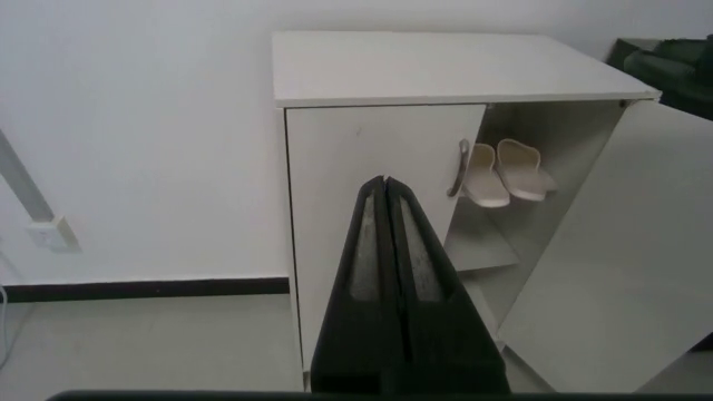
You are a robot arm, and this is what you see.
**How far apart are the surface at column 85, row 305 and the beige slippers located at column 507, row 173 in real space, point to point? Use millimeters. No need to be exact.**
930 mm

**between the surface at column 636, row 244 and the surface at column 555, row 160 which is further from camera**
The surface at column 555, row 160

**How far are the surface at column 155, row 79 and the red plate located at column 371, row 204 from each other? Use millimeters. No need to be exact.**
I don't see any red plate in this image.

